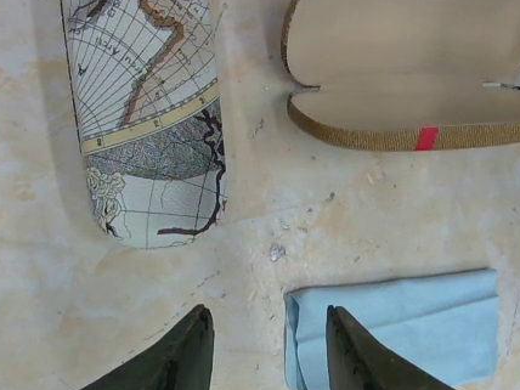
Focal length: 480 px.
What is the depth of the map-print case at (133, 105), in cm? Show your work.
Physical span ≈ 5.9 cm
Endpoints: (75, 110), (218, 98)
Span in the image = √((218 - 75)² + (110 - 98)²) = 144 px
Distance from the camera = focal length × physical span / span in the image = 480 × 5.9 / 144 = 19.7 cm
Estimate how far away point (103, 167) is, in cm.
18.7
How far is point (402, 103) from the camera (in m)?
0.272
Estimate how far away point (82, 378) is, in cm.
22.0
